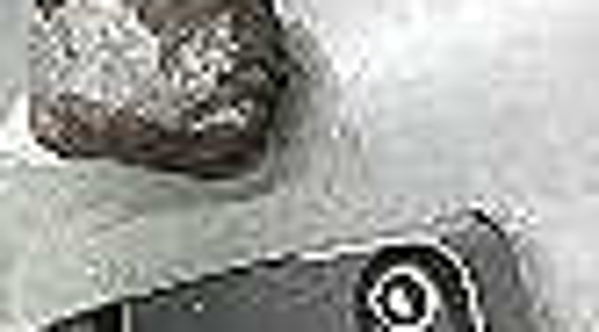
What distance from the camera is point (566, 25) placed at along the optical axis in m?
0.784

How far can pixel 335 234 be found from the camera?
0.883 m

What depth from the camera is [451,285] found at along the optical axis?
1.731 feet

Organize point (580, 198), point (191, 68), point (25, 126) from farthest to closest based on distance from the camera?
point (25, 126) > point (191, 68) > point (580, 198)

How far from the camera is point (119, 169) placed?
1077mm

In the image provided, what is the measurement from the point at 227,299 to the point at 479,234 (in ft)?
0.887

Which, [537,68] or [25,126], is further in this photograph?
[25,126]

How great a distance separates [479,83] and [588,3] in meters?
0.149

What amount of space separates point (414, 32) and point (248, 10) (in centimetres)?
21.9

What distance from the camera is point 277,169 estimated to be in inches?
36.84

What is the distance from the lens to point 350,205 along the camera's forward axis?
87.8cm

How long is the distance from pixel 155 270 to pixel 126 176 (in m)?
0.166

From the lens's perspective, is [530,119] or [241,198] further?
[241,198]

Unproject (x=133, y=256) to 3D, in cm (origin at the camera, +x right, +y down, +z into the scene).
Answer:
(-26.7, 14.6, 103.9)

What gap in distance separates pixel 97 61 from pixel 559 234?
60.0cm

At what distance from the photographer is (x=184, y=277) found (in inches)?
38.91

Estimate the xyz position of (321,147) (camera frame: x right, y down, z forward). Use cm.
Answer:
(3.0, -2.5, 90.8)

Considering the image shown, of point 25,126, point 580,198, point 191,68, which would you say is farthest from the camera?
point 25,126

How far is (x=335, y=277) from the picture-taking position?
58.3 centimetres

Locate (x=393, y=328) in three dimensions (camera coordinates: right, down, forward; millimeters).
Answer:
(78, 136, 541)

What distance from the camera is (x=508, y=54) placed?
0.810 metres

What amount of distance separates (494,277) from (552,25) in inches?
14.55
